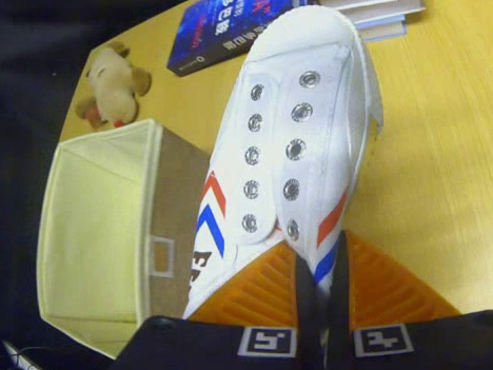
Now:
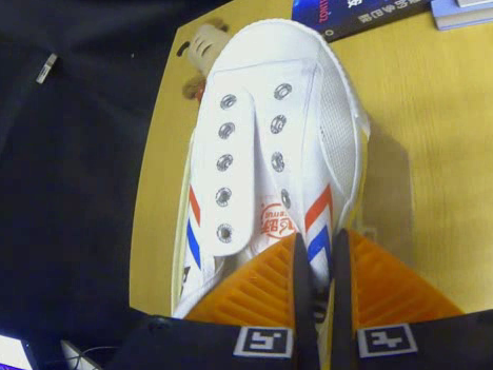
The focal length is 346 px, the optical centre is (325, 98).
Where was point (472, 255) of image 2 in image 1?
hidden
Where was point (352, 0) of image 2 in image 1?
[220, 28]
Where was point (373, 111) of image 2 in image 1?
hidden
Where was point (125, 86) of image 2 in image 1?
[43, 105]
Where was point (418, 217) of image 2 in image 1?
hidden
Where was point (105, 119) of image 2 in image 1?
[25, 136]
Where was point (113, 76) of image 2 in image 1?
[32, 94]
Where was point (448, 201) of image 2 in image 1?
hidden
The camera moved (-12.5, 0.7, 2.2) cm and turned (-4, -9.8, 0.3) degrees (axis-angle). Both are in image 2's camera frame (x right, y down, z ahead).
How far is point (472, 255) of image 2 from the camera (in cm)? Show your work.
In image 1: hidden, so can't triangulate
Depth by eye ≈ 30.8 cm
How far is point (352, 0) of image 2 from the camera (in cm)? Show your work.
In image 1: (220, 28)
Lens distortion: too large to triangulate
Depth by eye ≈ 51.1 cm
